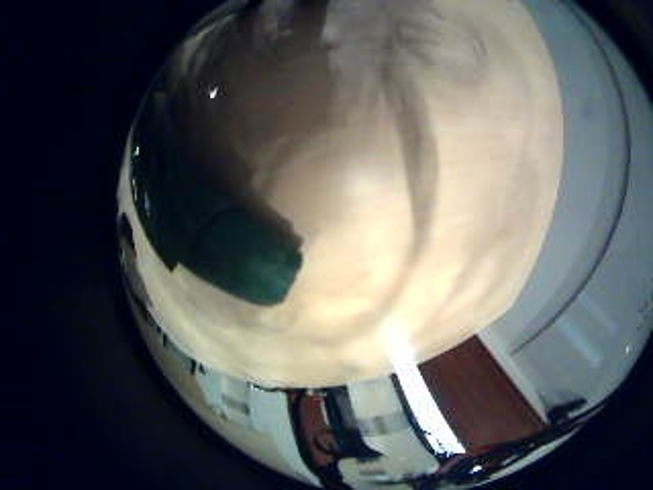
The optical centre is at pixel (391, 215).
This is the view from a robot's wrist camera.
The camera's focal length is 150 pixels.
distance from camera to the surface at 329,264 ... 0.069 m.
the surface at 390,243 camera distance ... 0.076 m.
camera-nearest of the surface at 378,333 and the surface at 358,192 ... The surface at 358,192.
